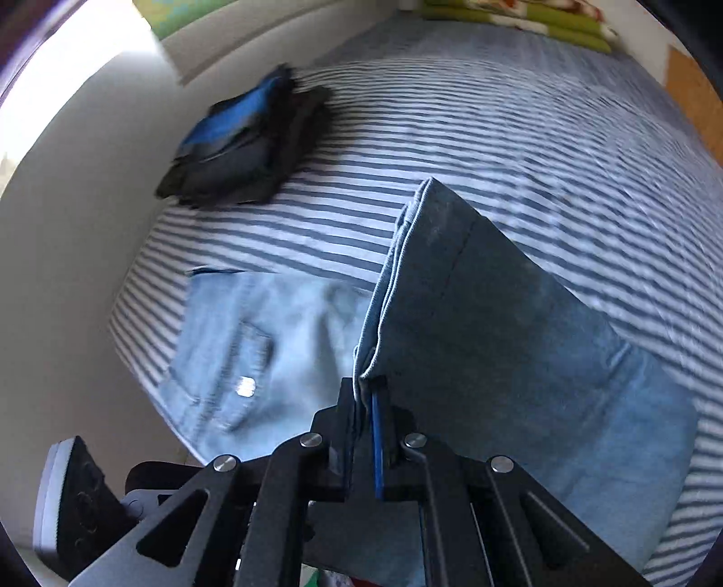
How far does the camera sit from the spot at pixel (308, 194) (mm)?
352 millimeters.
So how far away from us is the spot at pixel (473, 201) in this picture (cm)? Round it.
27 centimeters.
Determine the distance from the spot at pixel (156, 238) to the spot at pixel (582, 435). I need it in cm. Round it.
74 centimeters.
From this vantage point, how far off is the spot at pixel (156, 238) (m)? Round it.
0.47 meters.
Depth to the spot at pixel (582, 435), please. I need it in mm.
151 millimeters.
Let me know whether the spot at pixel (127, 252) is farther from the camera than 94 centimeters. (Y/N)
N.
